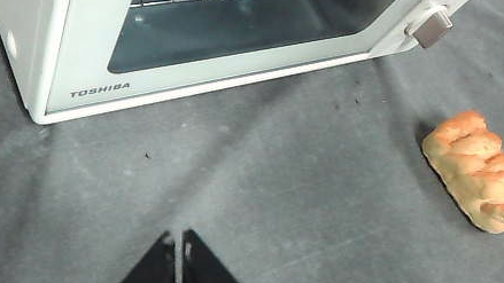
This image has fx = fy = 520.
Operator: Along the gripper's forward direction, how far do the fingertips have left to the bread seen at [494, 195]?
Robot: around 10.7 inches
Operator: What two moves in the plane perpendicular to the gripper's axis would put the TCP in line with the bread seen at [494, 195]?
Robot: right by 9.9 inches, down by 5.2 inches
